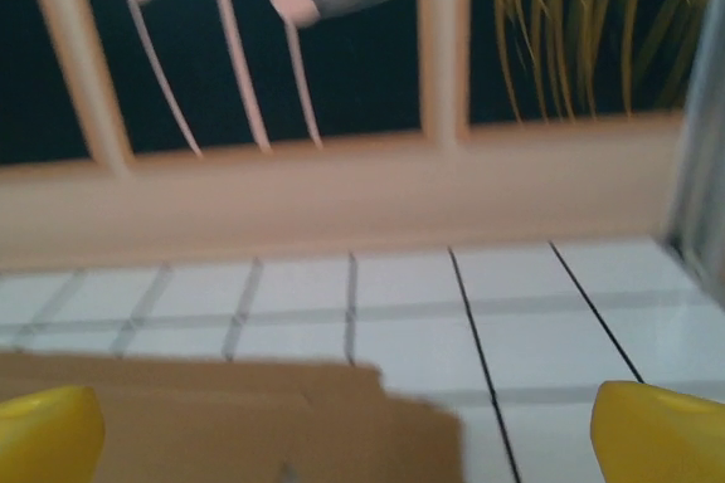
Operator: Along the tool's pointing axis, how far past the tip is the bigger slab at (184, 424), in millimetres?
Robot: roughly 176 millimetres
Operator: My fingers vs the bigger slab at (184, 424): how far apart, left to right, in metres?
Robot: 0.106 metres left
